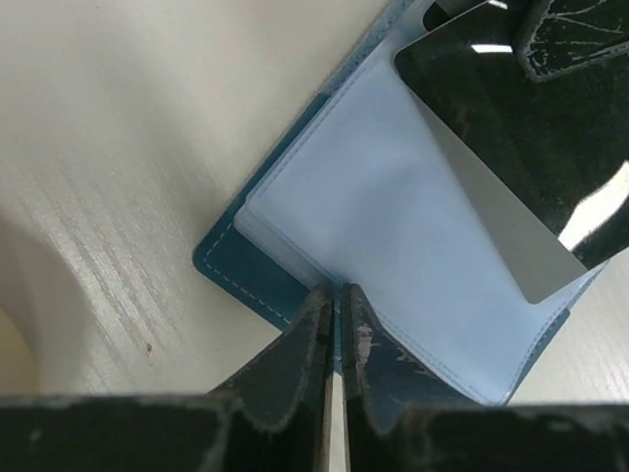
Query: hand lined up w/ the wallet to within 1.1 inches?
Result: Yes.
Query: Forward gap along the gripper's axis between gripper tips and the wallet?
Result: About 0.7 inches.
